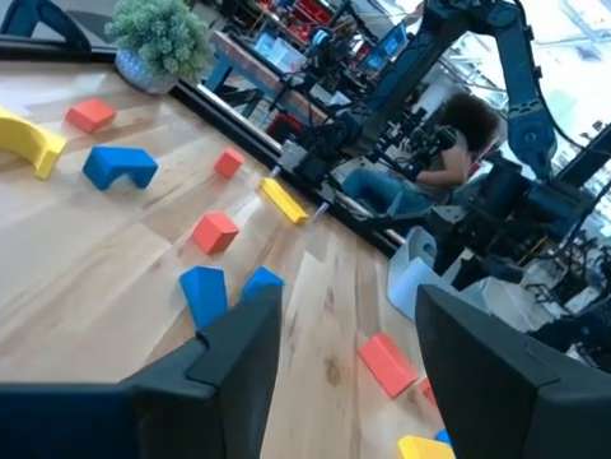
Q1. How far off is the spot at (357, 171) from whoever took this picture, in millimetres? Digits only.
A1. 765

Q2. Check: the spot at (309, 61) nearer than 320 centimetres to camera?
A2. Yes

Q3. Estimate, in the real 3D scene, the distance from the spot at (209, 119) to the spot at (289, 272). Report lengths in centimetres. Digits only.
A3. 37.5

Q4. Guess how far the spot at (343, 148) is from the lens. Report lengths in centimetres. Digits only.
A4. 73.2

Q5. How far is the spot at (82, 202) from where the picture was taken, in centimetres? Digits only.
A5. 36.9

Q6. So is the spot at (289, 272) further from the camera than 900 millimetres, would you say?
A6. No

